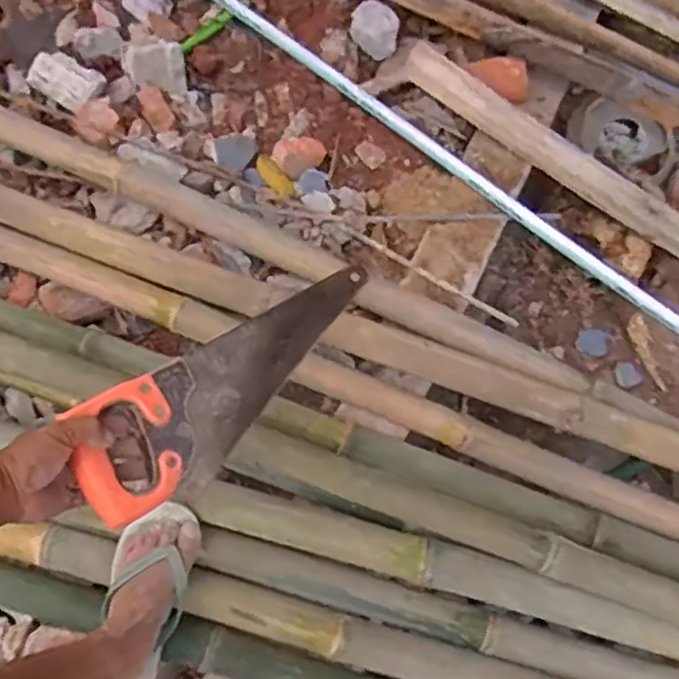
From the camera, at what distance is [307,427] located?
3.271 feet

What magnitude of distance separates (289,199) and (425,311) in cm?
31.3

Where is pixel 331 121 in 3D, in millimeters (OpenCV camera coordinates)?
(-15, -403, 1240)

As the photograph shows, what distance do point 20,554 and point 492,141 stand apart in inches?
40.10

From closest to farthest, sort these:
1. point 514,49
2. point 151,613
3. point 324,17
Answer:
point 151,613 < point 514,49 < point 324,17

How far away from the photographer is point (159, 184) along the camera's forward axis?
1.144m

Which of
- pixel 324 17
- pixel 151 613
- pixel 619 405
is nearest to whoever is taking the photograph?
pixel 151 613

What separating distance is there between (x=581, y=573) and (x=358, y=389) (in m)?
0.416

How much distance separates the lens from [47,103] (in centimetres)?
121.2

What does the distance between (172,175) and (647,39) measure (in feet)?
3.014

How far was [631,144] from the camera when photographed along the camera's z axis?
58.02 inches

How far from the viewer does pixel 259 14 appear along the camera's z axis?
4.260 ft

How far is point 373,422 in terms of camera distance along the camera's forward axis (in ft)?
3.499

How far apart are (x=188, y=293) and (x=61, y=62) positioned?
0.533m

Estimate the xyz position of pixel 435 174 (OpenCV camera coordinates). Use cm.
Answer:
(17.4, -29.8, 120.8)

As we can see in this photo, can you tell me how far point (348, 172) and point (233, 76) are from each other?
11.47 inches

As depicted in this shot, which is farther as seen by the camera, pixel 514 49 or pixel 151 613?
pixel 514 49

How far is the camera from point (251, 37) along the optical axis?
1293 mm

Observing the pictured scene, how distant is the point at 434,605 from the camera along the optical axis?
94.6 cm

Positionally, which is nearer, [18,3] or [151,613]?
[151,613]

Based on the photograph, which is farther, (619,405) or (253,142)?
(253,142)

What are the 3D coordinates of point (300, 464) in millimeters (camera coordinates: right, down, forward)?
(-53, 170, 910)

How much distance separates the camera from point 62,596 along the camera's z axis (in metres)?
1.004
